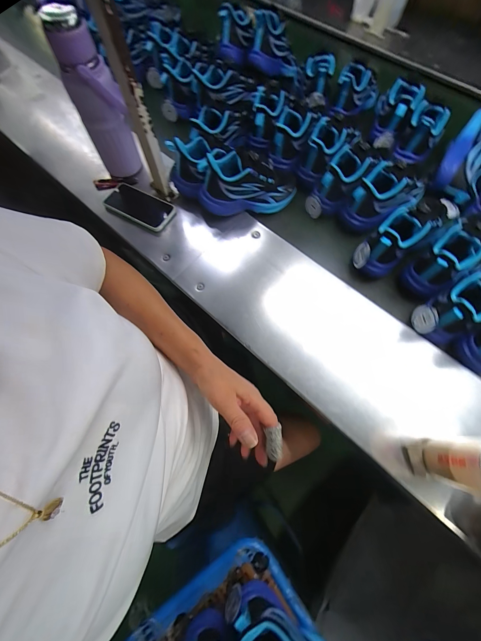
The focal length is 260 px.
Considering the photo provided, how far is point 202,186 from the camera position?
1.820 feet

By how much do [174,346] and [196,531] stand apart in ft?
3.069

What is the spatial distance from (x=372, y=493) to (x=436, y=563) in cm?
21.6

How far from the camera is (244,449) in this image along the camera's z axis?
32.8cm

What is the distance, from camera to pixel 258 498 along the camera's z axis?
918mm

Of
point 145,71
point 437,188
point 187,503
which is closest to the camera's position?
point 187,503

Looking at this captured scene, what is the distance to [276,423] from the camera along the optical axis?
1.006 feet

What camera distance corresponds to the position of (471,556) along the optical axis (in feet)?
2.225

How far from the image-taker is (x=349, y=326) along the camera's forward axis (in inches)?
24.31

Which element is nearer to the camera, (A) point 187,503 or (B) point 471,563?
(A) point 187,503

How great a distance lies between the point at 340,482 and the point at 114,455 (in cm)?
103.6

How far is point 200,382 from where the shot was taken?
11.81 inches

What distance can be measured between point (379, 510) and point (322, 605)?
1.066ft

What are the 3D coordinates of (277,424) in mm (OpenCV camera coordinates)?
(44, 126, 308)

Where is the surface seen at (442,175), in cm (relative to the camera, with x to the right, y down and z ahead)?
(46.1, -33.0, 58.6)

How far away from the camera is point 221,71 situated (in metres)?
0.655

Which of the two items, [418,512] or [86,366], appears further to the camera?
[418,512]

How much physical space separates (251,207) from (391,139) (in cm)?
42.2

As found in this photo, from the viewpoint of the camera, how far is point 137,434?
0.687ft

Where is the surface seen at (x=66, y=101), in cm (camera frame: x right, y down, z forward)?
(-53.7, -67.3, 79.0)

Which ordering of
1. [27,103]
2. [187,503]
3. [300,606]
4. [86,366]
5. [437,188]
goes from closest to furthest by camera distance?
[86,366] < [187,503] < [300,606] < [437,188] < [27,103]

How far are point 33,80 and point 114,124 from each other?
2.189 ft

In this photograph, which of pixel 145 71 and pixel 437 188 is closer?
pixel 437 188
